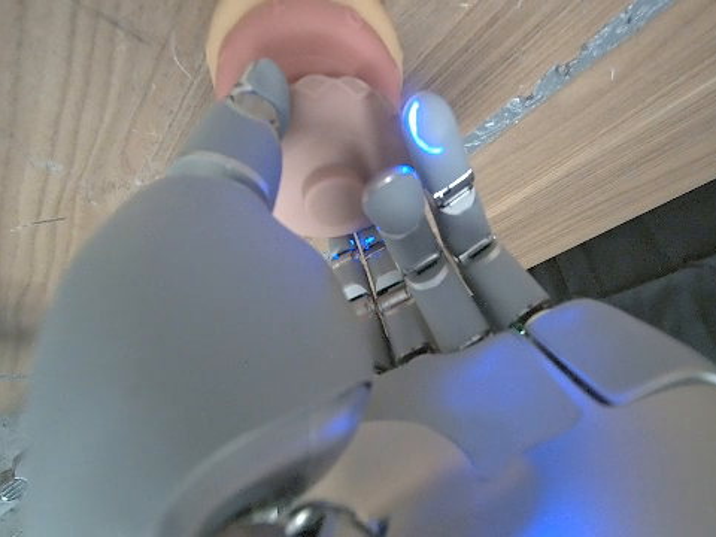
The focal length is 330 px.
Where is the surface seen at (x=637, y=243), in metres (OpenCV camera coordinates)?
(0.321, -0.026, 0.345)

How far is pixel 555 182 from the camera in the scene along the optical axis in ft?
0.869

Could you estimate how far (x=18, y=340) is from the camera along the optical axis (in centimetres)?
37.4

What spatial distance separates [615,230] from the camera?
14.06 inches

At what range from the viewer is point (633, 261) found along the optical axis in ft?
1.136

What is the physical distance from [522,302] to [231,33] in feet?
0.451

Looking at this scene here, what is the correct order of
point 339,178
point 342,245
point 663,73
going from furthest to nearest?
point 663,73 > point 342,245 > point 339,178

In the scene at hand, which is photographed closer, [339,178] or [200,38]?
[339,178]

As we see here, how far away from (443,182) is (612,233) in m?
0.370

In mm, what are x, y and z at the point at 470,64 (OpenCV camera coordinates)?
(62, -102, 177)

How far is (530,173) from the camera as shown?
0.828 feet

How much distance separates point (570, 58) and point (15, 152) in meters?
0.304

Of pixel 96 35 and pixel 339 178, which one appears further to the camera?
pixel 96 35

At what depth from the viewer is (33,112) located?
181 millimetres

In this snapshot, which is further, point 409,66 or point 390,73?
point 409,66

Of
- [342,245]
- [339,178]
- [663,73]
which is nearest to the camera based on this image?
[339,178]

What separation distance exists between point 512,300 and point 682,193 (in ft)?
1.161

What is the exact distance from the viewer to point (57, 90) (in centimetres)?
17.3

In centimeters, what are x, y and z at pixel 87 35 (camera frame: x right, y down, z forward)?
(-11.2, -9.0, 15.6)

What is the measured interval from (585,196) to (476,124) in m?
0.155

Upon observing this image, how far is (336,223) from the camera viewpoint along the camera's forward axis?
14.3 centimetres

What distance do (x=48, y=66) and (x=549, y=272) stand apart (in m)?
0.467

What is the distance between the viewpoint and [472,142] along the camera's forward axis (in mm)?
222
